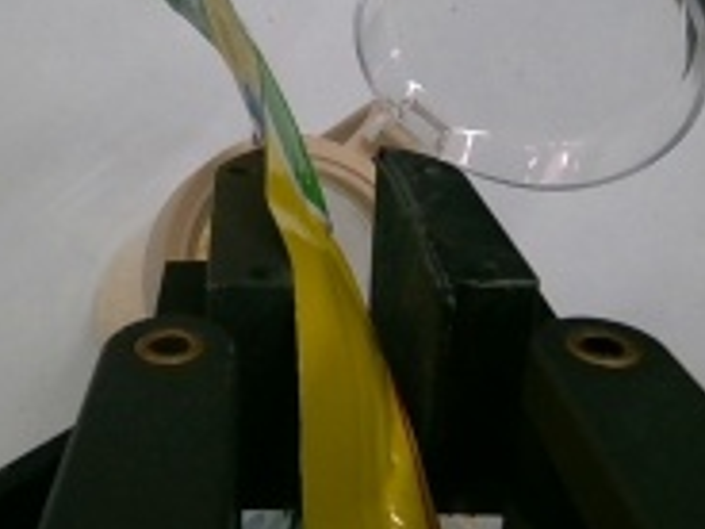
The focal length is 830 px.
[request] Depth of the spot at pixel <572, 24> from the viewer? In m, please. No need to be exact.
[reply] approx. 0.20 m
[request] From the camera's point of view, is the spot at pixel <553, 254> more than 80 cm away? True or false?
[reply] false
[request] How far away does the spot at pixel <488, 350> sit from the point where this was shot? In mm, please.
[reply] approx. 82 mm
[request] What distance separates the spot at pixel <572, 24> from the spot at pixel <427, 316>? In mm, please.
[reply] approx. 134 mm
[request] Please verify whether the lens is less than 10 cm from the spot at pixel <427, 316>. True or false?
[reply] true
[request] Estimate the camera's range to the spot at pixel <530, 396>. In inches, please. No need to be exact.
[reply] approx. 3 in
